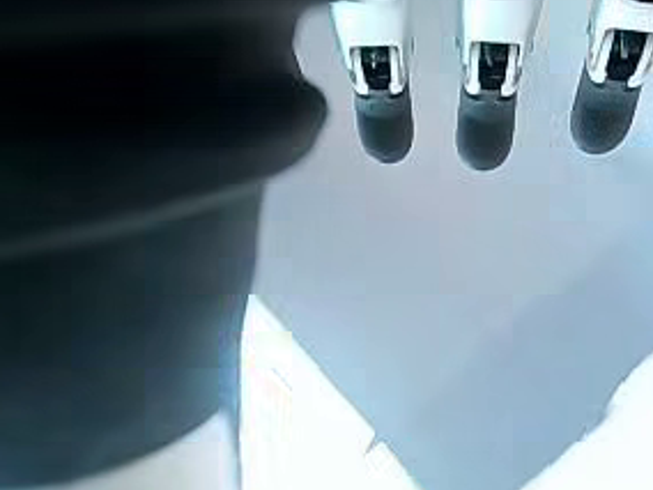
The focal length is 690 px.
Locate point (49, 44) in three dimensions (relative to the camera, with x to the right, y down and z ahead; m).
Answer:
(-0.019, -0.014, 0.053)

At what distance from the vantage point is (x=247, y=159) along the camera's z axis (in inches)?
2.37

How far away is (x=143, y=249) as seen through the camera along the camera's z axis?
0.060 meters

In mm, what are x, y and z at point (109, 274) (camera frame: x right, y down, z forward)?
(-18, 3, 60)

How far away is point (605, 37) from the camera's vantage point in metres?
0.145

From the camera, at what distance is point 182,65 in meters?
0.057

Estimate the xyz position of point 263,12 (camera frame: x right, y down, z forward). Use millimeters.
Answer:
(-5, -18, 58)

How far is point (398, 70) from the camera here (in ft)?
0.544

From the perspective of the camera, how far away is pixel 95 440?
0.218 ft

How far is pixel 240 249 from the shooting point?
67mm

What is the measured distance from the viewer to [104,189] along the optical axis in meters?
0.056

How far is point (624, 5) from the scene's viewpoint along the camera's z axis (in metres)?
0.136
